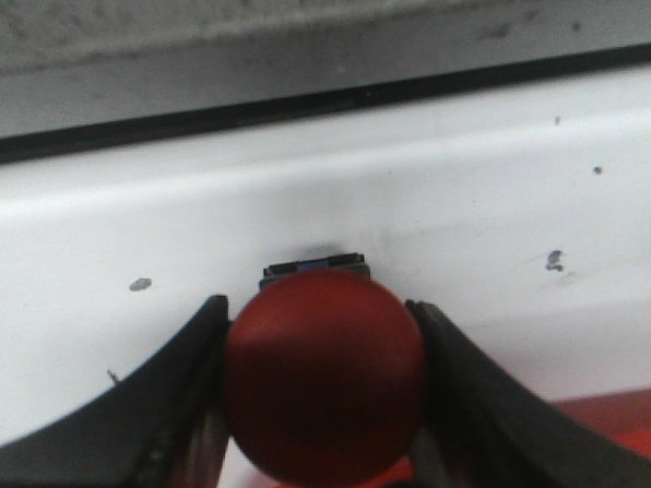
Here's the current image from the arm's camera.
From the lens, point (x=578, y=250) is about 0.19 m away.
Along the camera's viewing axis, point (x=571, y=468) is 0.06 m out.
The direct distance between point (x=134, y=7) and point (x=578, y=250) works out to 0.16 m.
Between point (x=469, y=445) and point (x=238, y=273), the object deeper in the scene is point (x=238, y=273).
The range from the camera to point (x=127, y=278) is 0.20 m.
In this image, the depth of point (x=134, y=7) is roughly 0.10 m.
A straight line from point (x=469, y=445) to point (x=571, y=468) would be 0.02 m long.
